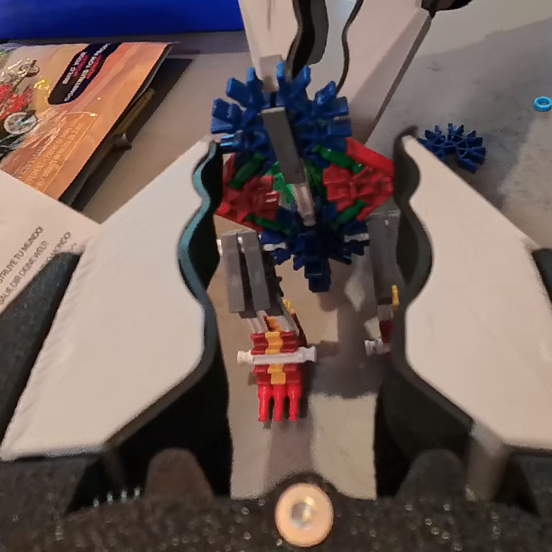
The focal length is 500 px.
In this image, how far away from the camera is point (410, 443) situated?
0.262 ft

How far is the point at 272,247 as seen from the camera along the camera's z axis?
166 millimetres

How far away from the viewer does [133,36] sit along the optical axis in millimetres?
408

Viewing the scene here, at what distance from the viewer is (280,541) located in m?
0.055

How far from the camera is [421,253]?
0.306ft

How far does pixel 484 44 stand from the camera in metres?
0.303

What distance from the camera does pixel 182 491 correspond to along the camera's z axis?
62 mm
